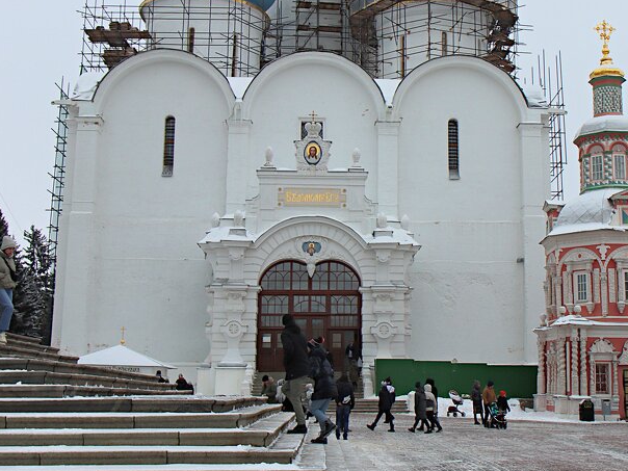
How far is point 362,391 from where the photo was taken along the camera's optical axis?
1155 inches

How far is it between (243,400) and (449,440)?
5547mm

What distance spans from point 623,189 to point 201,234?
1289 cm

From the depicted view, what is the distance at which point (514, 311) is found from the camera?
32551mm

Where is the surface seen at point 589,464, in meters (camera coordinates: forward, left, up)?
(12.26, -3.23, -2.69)

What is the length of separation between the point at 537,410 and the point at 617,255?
5.08m

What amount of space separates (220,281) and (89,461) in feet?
76.2

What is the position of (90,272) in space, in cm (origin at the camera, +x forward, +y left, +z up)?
(3275, 675, -111)

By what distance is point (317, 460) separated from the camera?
8882mm

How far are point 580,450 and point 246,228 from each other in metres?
18.0

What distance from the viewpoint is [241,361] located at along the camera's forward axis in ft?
97.9

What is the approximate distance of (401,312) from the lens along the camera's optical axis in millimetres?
30206

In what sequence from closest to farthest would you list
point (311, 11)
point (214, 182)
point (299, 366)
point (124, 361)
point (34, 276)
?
1. point (299, 366)
2. point (124, 361)
3. point (214, 182)
4. point (311, 11)
5. point (34, 276)

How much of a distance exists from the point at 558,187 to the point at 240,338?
1276cm

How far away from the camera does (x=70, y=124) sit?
34106 mm

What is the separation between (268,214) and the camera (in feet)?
103

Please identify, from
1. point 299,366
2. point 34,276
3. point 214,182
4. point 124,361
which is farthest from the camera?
point 34,276

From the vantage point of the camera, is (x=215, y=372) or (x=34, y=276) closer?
(x=215, y=372)

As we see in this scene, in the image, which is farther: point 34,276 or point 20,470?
point 34,276

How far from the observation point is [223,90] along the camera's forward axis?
112ft

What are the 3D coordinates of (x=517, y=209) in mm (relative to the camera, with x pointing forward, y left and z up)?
(33290, -6520, 827)

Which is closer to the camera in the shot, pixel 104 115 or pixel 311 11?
pixel 104 115

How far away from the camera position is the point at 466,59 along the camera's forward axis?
112 feet
